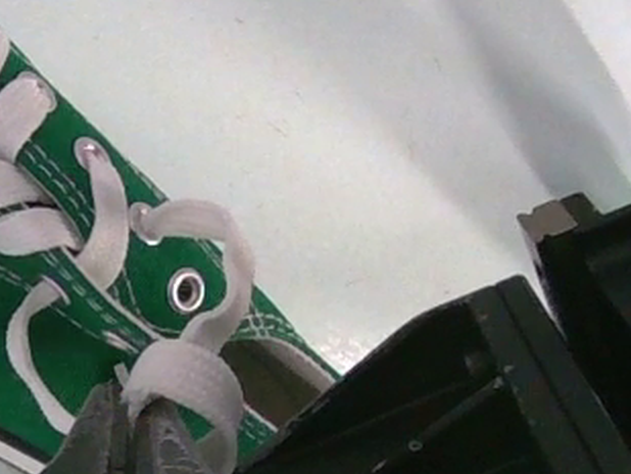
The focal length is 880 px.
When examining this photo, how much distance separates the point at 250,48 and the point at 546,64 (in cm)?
20.2

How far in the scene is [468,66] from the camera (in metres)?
0.406

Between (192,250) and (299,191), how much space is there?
0.428 feet

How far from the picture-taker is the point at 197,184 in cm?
27.9

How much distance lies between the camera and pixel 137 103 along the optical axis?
0.265m

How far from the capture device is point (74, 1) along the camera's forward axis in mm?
252

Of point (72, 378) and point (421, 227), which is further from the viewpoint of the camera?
point (421, 227)

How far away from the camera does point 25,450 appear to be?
0.196m

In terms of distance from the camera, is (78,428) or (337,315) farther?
(337,315)

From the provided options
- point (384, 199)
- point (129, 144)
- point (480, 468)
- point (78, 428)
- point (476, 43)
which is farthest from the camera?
point (476, 43)

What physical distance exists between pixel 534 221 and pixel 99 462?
79 millimetres

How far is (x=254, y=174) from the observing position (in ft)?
0.983

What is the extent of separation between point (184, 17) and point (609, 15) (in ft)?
1.011

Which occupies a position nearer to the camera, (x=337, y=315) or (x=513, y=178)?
(x=337, y=315)

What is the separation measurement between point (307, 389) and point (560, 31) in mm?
315

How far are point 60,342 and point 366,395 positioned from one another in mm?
63

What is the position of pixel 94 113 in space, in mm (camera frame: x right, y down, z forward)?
(-65, -36, 253)

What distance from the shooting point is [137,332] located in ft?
0.581

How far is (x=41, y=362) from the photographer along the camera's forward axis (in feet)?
0.574

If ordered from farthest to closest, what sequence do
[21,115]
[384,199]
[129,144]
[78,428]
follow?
[384,199]
[129,144]
[21,115]
[78,428]

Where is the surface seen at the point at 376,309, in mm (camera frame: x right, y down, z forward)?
(21, 28, 341)

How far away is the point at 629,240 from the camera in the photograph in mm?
139

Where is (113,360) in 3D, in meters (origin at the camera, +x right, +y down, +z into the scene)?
(-0.043, 0.026, 0.181)
